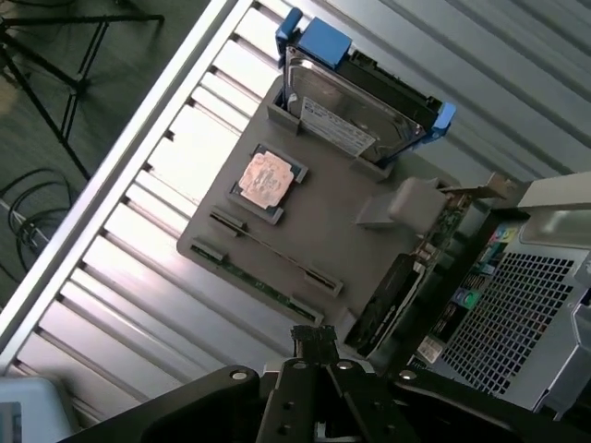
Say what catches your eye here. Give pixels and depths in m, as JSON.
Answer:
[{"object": "hard drive", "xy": [350, 111], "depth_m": 0.244}, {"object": "square processor chip", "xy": [268, 177], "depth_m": 0.348}]

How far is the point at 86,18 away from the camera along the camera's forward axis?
107.4 cm

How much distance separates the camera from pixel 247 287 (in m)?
0.363

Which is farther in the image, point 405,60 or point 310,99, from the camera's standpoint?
point 405,60

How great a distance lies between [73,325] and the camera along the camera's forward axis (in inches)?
14.45

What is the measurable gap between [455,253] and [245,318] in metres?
0.226

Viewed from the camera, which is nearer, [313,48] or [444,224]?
[313,48]

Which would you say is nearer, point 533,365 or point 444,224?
point 533,365

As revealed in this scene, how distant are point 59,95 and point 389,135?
1.294 m

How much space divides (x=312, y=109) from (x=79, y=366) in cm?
34.1

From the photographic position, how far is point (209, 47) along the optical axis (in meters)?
0.369

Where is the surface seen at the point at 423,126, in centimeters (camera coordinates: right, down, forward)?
(7.8, -6.0, 21.8)

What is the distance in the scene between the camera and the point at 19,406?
334 mm

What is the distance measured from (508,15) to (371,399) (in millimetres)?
439

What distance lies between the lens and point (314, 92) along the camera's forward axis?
0.816 ft

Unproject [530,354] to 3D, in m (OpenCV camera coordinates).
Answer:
(0.151, 0.083, 0.230)

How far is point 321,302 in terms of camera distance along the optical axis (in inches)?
14.21

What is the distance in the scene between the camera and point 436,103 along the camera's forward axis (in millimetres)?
218
